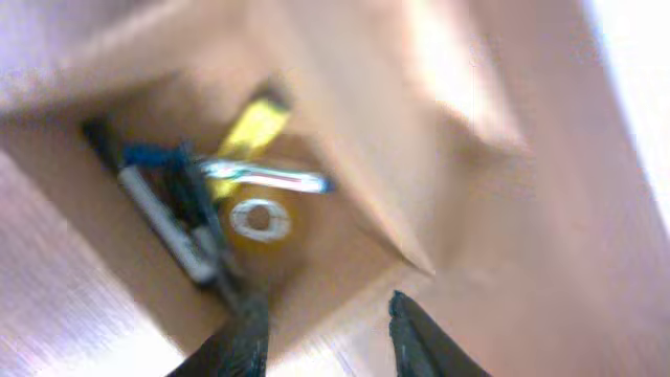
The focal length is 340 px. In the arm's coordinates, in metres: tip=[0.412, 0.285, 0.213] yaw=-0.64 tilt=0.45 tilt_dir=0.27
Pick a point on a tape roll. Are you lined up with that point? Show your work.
Tape roll: pixel (258, 219)
Going straight down, the gripper lands at: (264, 208)
Gap right in the picture ≈ -0.006 m
Gap up in the picture ≈ -0.009 m
Picture right, in the arm's axes = (cos(yaw), sin(yaw)) = (cos(-0.64), sin(-0.64)) = (0.802, -0.597)
Picture up, in the arm's axes = (-sin(yaw), cos(yaw)) = (0.597, 0.802)
Move = gap right * picture right + gap up * picture up = -0.006 * (0.802, -0.597) + (-0.009) * (0.597, 0.802) = (-0.010, -0.004) m
Target = tip + move = (0.412, 0.285) + (-0.010, -0.004) = (0.402, 0.281) m
Distance to move = sqrt((-0.010)^2 + (-0.004)^2) = 0.011 m
Lined up (within 0.02 m)? 0.011 < 0.02, so yes
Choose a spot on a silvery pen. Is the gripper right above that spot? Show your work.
Silvery pen: pixel (262, 175)
Going straight down, the gripper lands at: (264, 208)
Gap right in the picture ≈ -0.001 m
Gap up in the picture ≈ 0.029 m
Picture right, in the arm's axes = (cos(yaw), sin(yaw)) = (cos(-0.64), sin(-0.64)) = (0.802, -0.597)
Picture up, in the arm's axes = (-sin(yaw), cos(yaw)) = (0.597, 0.802)
Move = gap right * picture right + gap up * picture up = -0.001 * (0.802, -0.597) + 0.029 * (0.597, 0.802) = (0.017, 0.024) m
Target = tip + move = (0.412, 0.285) + (0.017, 0.024) = (0.429, 0.309) m
Distance to move = sqrt(0.017^2 + 0.024^2) = 0.029 m
Lined up (within 0.02 m)? 0.029 >= 0.02, so no
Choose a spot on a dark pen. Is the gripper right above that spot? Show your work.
Dark pen: pixel (168, 214)
Going straight down, the gripper lands at: (264, 208)
Gap right in the picture ≈ -0.074 m
Gap up in the picture ≈ 0.001 m
Picture right, in the arm's axes = (cos(yaw), sin(yaw)) = (cos(-0.64), sin(-0.64)) = (0.802, -0.597)
Picture up, in the arm's axes = (-sin(yaw), cos(yaw)) = (0.597, 0.802)
Move = gap right * picture right + gap up * picture up = -0.074 * (0.802, -0.597) + 0.001 * (0.597, 0.802) = (-0.059, 0.045) m
Target = tip + move = (0.412, 0.285) + (-0.059, 0.045) = (0.353, 0.330) m
Distance to move = sqrt((-0.059)^2 + 0.045^2) = 0.074 m
Lined up (within 0.02 m)? 0.074 >= 0.02, so no
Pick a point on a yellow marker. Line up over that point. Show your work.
Yellow marker: pixel (249, 133)
Going straight down, the gripper lands at: (264, 208)
Gap right in the picture ≈ -0.011 m
Gap up in the picture ≈ 0.064 m
Picture right, in the arm's axes = (cos(yaw), sin(yaw)) = (cos(-0.64), sin(-0.64)) = (0.802, -0.597)
Picture up, in the arm's axes = (-sin(yaw), cos(yaw)) = (0.597, 0.802)
Move = gap right * picture right + gap up * picture up = -0.011 * (0.802, -0.597) + 0.064 * (0.597, 0.802) = (0.029, 0.058) m
Target = tip + move = (0.412, 0.285) + (0.029, 0.058) = (0.441, 0.343) m
Distance to move = sqrt(0.029^2 + 0.058^2) = 0.065 m
Lined up before the move (within 0.02 m)? 0.065 >= 0.02, so no
